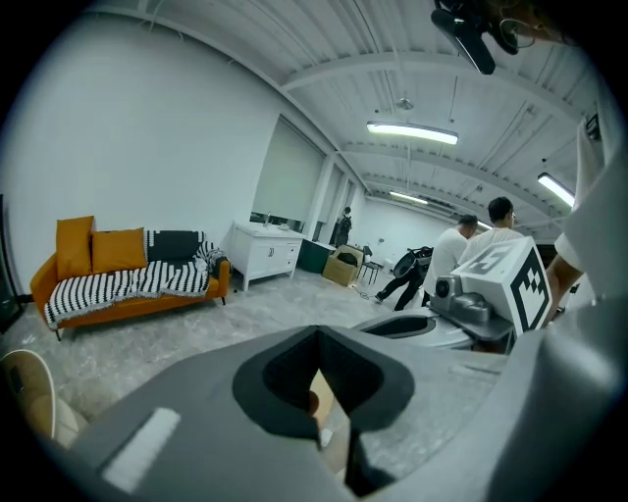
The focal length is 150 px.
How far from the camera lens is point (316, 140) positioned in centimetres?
246.1

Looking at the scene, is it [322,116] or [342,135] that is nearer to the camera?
[322,116]

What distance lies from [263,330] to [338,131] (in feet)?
11.434

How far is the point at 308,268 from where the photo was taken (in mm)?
3121

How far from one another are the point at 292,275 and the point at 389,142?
3059mm

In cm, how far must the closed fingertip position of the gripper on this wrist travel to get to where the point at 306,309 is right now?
188.9

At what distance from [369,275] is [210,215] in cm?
403.0

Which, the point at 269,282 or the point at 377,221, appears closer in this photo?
the point at 269,282

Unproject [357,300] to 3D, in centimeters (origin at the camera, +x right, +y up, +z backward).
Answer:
(70.7, -81.0, -250.9)

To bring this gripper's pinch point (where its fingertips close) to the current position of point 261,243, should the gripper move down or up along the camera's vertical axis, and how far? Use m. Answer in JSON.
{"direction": "up", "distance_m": 0.190}

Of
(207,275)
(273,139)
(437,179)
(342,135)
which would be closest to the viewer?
(207,275)

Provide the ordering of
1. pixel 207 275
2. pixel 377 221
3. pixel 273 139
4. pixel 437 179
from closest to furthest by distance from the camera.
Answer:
pixel 207 275 < pixel 273 139 < pixel 437 179 < pixel 377 221

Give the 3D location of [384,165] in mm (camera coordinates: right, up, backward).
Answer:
(1690, 2276, -3257)

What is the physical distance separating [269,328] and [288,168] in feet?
8.231

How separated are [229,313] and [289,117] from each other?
2.828m

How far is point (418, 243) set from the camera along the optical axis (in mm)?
4570

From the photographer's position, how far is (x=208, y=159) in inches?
49.64

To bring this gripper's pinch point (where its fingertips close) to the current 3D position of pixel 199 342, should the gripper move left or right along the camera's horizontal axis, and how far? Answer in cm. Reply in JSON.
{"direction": "left", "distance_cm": 96.0}

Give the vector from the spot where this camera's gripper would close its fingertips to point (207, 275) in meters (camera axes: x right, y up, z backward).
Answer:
(-1.039, -0.138, -1.095)

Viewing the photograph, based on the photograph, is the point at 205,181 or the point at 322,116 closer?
the point at 205,181

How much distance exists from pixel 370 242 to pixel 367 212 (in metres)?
1.129

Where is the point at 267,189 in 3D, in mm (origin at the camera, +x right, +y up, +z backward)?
(-810, 1055, -2230)

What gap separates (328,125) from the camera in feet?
7.312

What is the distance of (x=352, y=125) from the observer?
2074 mm

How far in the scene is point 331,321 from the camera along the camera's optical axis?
1.773m

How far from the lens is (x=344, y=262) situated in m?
2.880

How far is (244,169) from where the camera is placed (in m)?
1.660
